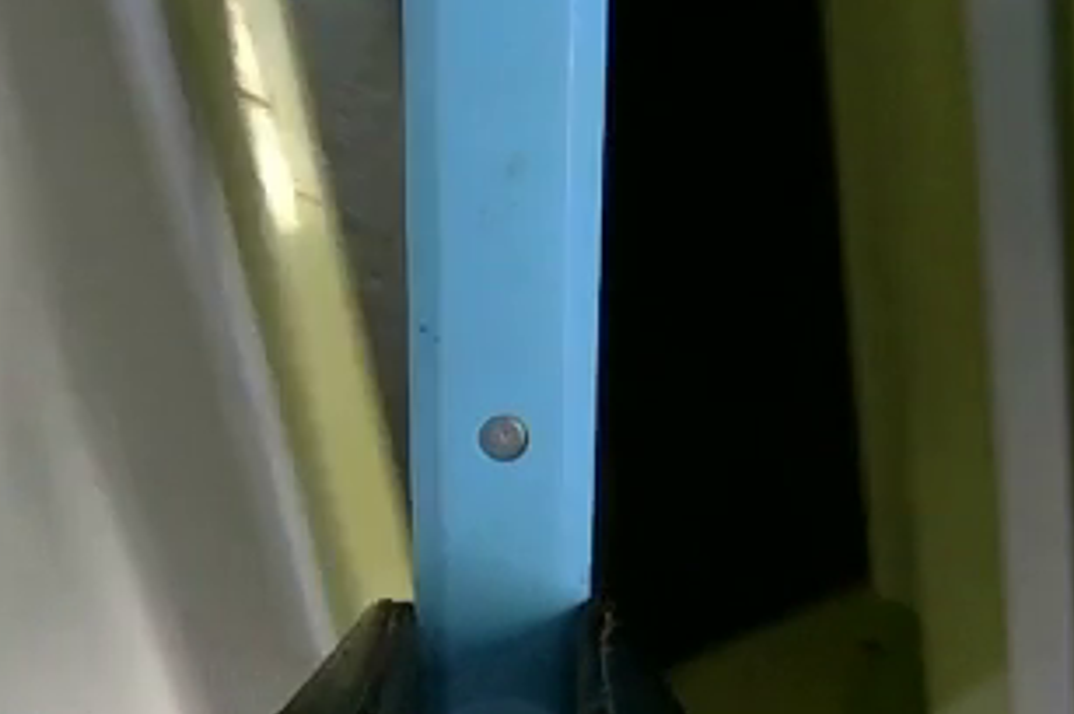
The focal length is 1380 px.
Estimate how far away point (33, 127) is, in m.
0.241
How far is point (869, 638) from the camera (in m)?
0.317
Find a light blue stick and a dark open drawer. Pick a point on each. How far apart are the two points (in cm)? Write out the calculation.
Light blue stick: at (502, 323), depth ≈ 12.9 cm
Dark open drawer: at (250, 145), depth ≈ 18.3 cm
Difference in the image plane ≈ 4.7 cm
Depth difference = 18.3 − 12.9 = 5.4 cm
Total distance = √(difference in the image plane² + depth difference²) = √(4.7² + 5.4²) = 7.2 cm
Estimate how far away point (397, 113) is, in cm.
27.0
